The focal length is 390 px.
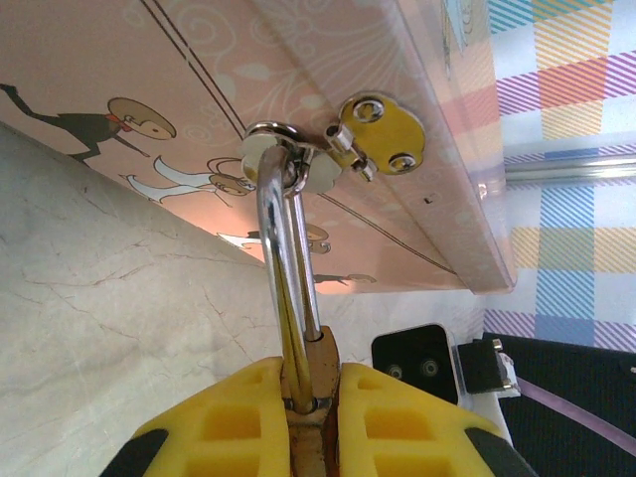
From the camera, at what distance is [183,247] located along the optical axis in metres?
0.151

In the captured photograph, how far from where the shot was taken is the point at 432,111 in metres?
0.063

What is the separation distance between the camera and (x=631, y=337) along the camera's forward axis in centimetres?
61.8

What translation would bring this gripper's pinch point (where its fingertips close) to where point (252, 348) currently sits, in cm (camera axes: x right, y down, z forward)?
(-2.9, 1.7, 9.3)

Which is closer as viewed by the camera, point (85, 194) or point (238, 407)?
point (238, 407)

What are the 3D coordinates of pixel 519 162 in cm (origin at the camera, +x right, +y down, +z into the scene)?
(42.3, -15.8, 79.2)

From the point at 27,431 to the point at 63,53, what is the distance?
0.342 feet

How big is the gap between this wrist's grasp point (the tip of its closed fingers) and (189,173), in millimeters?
60

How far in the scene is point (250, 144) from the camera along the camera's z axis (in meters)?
0.072

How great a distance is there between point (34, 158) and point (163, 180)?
0.134 ft

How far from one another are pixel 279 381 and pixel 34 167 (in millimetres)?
92

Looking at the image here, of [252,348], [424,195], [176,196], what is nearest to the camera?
[424,195]

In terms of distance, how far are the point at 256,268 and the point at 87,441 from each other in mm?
93

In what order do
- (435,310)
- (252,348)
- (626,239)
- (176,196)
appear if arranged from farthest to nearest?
(626,239)
(435,310)
(252,348)
(176,196)

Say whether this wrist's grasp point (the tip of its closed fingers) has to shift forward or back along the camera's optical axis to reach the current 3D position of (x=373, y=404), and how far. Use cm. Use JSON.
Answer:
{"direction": "back", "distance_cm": 2.3}

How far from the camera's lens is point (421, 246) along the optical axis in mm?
122

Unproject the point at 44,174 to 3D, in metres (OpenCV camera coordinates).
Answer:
(-0.077, -0.019, 0.111)

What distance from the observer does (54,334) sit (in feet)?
0.373

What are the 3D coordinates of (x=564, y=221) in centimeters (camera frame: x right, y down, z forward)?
(48.7, -3.6, 74.6)

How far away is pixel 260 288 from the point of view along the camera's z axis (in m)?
0.189

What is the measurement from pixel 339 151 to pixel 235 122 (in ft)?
0.065

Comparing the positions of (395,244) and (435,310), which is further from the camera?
(435,310)

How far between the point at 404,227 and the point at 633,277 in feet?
2.465

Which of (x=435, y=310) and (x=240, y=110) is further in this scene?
(x=435, y=310)

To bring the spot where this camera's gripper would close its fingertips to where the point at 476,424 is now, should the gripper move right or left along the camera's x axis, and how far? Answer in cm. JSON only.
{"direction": "right", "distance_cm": 2.6}

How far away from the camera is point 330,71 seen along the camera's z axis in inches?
2.17

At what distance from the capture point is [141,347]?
13.7 centimetres
